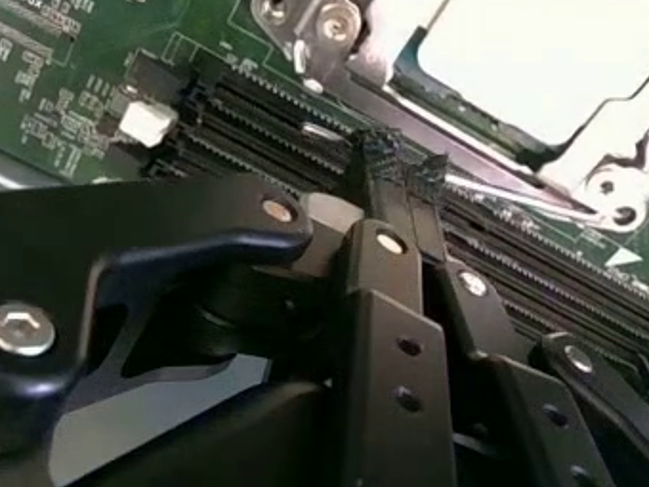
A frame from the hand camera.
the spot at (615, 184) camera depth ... 7 inches.
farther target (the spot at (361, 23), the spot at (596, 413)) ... The spot at (361, 23).
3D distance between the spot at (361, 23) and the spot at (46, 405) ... 4 inches.
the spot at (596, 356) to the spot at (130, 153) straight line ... 4 inches.
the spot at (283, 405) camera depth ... 3 inches.
